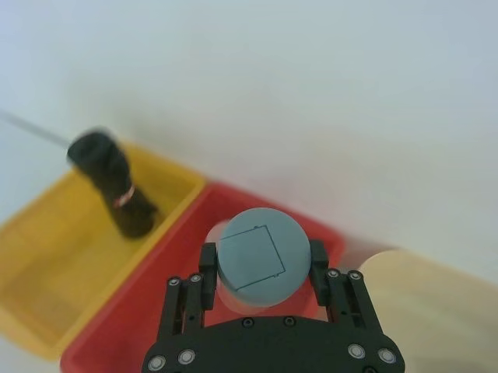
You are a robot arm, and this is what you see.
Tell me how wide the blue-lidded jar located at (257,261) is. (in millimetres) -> 50 millimetres
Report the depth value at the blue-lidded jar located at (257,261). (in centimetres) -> 16.1 centimetres
